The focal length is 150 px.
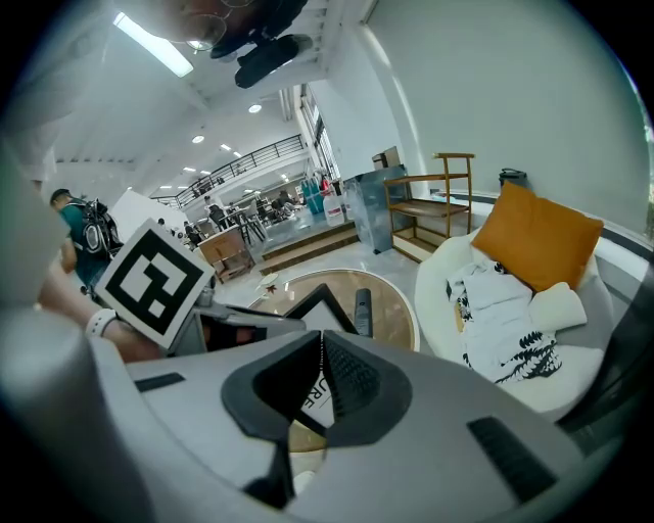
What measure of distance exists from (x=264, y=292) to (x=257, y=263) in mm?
2272

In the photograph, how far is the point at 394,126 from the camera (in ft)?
3.630

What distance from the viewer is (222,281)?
2.312 m

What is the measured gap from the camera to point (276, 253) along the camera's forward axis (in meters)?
2.208

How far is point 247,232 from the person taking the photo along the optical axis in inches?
111.30

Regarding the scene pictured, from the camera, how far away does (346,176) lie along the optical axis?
2.915m

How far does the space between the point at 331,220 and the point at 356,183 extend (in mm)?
984

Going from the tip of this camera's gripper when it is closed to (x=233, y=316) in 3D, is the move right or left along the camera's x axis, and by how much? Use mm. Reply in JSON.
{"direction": "left", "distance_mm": 71}

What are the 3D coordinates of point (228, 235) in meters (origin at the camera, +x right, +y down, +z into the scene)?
(-1.415, -0.341, 2.004)

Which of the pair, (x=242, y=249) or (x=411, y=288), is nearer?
(x=411, y=288)

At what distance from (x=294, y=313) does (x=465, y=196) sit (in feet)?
5.323

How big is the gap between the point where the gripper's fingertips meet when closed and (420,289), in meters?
0.706

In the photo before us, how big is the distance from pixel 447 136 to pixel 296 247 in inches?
83.15

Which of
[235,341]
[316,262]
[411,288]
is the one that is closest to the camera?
[235,341]

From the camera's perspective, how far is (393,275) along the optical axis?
1.164 meters

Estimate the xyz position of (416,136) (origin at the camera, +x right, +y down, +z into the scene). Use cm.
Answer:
(86.0, -117.7, 112.8)

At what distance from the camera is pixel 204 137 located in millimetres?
3545

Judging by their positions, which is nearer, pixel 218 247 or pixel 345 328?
pixel 345 328

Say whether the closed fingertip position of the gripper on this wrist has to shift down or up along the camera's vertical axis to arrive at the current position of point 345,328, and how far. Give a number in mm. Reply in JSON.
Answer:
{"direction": "down", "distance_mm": 48}

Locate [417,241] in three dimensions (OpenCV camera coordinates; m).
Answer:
(0.888, -0.171, 1.384)

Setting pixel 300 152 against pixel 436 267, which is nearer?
pixel 436 267

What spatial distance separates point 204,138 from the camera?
11.698ft

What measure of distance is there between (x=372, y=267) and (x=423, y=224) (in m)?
0.674

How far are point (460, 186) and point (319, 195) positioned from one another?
300.8 cm

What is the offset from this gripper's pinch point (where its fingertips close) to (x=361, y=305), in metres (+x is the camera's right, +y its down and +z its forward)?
(0.098, 0.070, 0.286)

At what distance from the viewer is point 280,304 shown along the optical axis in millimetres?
572

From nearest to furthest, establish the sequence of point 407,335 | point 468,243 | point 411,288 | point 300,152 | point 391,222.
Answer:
1. point 407,335
2. point 468,243
3. point 411,288
4. point 391,222
5. point 300,152
